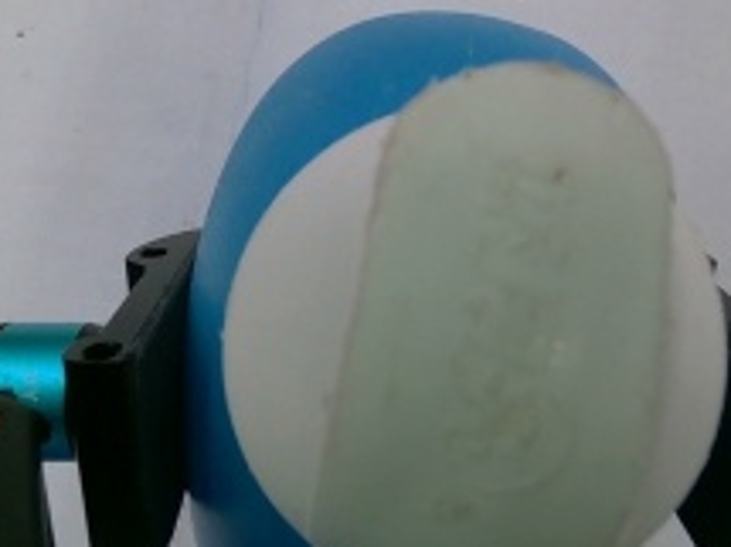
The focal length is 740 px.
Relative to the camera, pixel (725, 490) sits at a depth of 87 millimetres.
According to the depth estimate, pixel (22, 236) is 239 millimetres from the camera.
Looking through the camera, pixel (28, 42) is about 239 millimetres away.
